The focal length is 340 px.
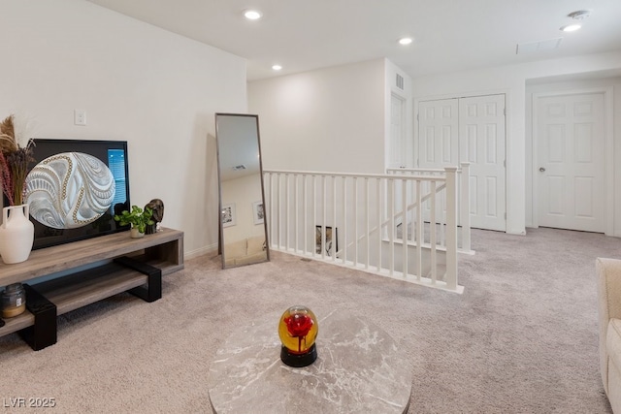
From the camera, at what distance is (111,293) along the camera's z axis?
89.6 inches

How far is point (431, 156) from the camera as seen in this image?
5.35 metres

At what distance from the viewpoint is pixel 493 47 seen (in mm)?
3826

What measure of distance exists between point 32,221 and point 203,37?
2.24m

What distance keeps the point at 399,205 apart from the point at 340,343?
3828 millimetres

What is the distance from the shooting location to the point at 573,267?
3.27 metres

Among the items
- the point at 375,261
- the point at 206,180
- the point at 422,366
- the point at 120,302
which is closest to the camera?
the point at 422,366

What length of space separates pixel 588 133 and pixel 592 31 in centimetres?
170

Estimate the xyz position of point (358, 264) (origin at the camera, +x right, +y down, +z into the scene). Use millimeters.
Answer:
(473, 564, 3334)

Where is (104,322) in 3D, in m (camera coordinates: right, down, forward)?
(-1.35, 0.75, 2.21)

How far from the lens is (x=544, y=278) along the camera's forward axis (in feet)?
9.79

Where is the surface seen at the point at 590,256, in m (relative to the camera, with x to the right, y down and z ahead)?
(2.99, 0.53, 3.61)

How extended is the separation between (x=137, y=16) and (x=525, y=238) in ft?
16.5

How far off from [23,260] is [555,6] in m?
4.28

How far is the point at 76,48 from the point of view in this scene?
8.36ft

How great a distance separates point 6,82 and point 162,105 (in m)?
1.14

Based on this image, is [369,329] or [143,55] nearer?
[369,329]

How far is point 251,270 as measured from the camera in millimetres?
3199

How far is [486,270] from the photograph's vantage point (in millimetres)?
3207

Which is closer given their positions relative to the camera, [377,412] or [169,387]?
[377,412]

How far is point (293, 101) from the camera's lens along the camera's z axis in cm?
489

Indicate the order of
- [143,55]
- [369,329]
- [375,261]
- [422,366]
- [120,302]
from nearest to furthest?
[369,329]
[422,366]
[120,302]
[143,55]
[375,261]

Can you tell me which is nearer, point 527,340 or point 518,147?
point 527,340
